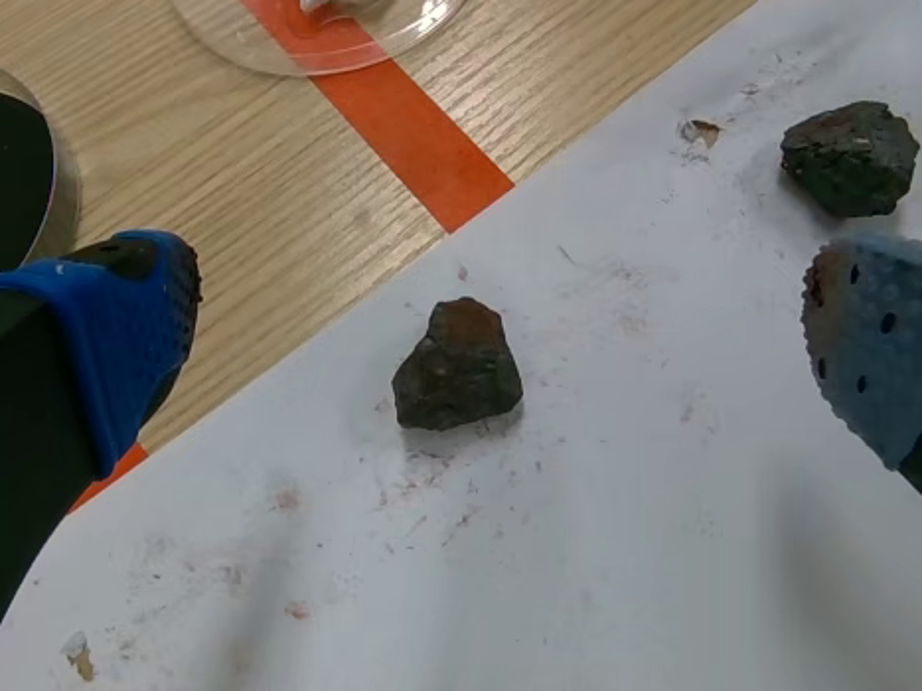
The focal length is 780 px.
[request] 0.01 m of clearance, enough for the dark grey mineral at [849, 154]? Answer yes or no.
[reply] No.
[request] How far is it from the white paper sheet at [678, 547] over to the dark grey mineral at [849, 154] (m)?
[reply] 0.089 m.
